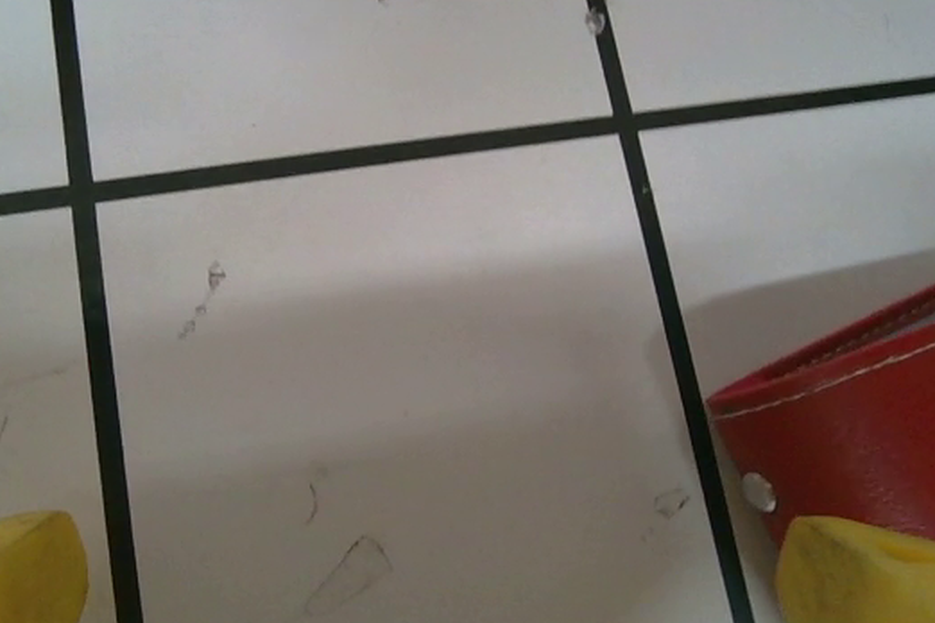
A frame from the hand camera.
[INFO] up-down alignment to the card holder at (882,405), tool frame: up: 0.010 meters
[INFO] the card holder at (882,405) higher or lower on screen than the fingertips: higher
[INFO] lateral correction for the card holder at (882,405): right
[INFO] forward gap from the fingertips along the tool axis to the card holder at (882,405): 0.018 meters
